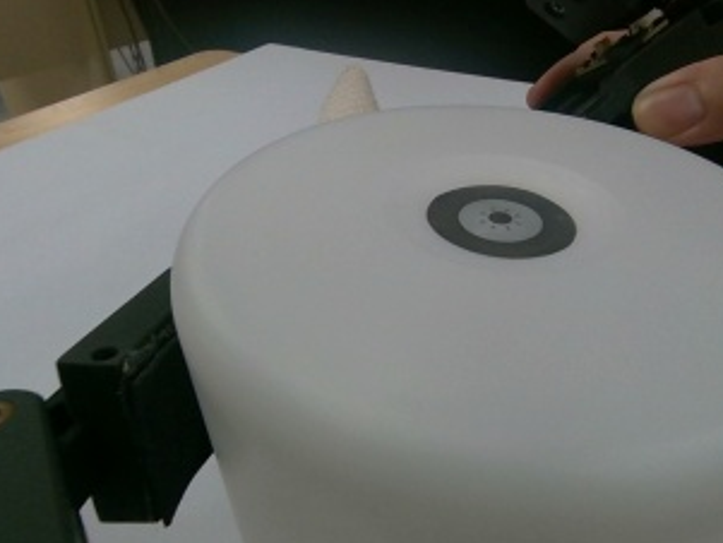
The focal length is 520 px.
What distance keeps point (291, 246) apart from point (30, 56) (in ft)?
6.360

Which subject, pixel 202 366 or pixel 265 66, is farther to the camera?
pixel 265 66

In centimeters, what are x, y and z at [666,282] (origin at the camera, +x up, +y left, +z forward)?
(-0.1, -3.5, 5.6)

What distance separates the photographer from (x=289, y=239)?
0.211ft

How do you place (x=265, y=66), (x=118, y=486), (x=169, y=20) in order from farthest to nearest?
1. (x=169, y=20)
2. (x=265, y=66)
3. (x=118, y=486)

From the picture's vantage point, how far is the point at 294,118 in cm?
41.2

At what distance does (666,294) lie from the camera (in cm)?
5.5

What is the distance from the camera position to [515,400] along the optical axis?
4.5cm

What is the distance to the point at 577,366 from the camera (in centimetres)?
4.8

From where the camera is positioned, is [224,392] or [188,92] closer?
[224,392]

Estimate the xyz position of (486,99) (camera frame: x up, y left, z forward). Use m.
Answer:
(0.151, -0.110, 0.446)

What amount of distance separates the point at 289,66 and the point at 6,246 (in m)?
0.319

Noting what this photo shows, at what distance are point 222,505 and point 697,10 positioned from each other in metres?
0.207

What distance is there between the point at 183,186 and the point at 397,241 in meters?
0.292

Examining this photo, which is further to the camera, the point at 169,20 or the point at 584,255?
the point at 169,20

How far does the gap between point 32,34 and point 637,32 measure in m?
1.883

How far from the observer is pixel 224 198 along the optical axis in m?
0.072

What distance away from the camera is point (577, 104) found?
178 millimetres

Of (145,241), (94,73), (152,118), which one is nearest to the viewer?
(145,241)

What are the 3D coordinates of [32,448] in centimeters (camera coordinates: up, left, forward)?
(-2.1, 3.8, 6.5)

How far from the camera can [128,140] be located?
0.381 meters

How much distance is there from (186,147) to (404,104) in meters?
0.178

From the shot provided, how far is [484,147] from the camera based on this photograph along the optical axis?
0.080m
